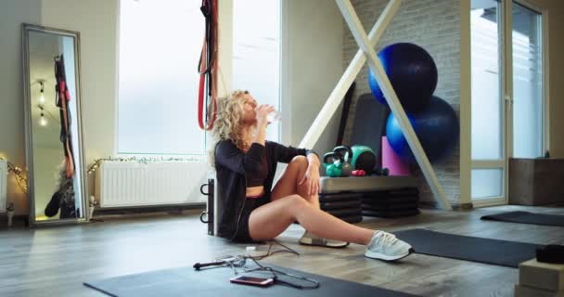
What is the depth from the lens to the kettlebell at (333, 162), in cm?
482.0
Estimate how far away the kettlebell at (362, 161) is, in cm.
518.8
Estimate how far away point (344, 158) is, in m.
4.926
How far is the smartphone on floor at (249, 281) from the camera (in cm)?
222.1
